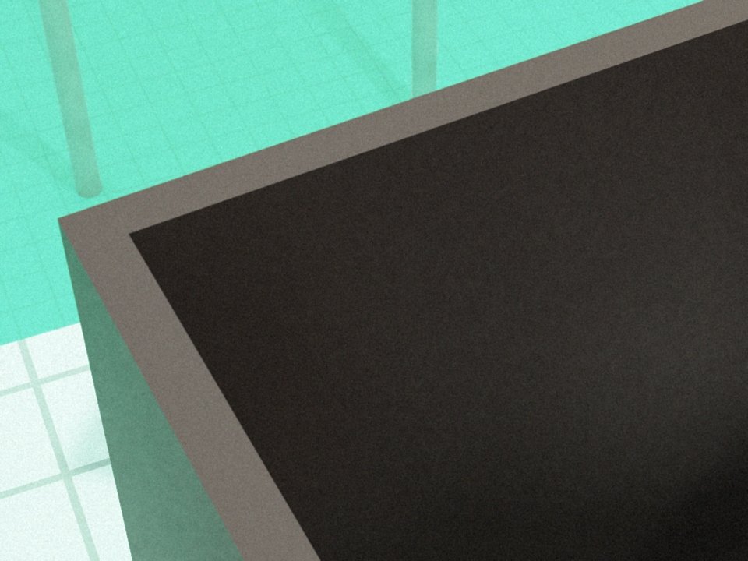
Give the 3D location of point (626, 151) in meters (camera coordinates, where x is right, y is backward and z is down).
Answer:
(0.056, -0.345, -0.028)

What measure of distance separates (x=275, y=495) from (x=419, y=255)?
9.9cm

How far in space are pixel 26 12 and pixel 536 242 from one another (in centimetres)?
168.8

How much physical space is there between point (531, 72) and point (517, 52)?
5.132ft

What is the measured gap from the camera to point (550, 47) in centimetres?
187.2

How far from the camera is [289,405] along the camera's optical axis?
347mm

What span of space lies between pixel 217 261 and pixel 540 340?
10.0cm

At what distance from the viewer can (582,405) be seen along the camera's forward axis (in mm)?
404

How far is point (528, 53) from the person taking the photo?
1.864m

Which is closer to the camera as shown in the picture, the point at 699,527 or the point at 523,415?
the point at 523,415

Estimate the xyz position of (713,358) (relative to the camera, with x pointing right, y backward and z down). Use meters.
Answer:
(0.091, -0.419, 0.021)

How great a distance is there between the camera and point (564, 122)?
33.0 centimetres

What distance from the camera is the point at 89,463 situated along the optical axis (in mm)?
534

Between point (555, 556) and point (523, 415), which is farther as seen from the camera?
point (555, 556)

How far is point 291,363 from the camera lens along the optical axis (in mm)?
338

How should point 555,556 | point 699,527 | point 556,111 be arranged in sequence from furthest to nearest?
point 699,527 → point 555,556 → point 556,111

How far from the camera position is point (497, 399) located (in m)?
0.384

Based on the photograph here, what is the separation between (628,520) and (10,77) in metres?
1.513

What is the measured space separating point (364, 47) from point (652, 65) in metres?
1.567

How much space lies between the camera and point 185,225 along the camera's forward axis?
29.8cm

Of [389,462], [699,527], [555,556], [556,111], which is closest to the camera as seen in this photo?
[556,111]

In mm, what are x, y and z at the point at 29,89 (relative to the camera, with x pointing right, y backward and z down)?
(-403, -1831, -222)
